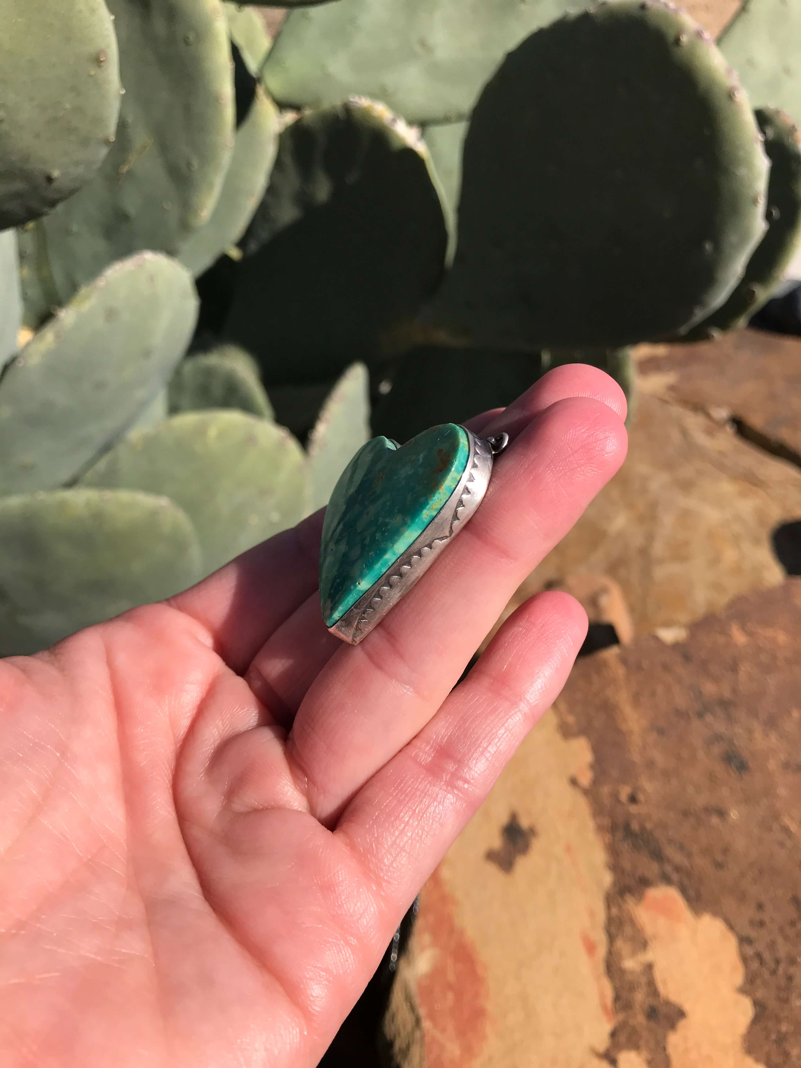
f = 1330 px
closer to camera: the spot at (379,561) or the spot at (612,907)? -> the spot at (379,561)
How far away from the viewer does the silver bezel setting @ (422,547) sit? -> 18.5 centimetres
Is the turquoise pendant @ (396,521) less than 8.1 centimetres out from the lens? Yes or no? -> no
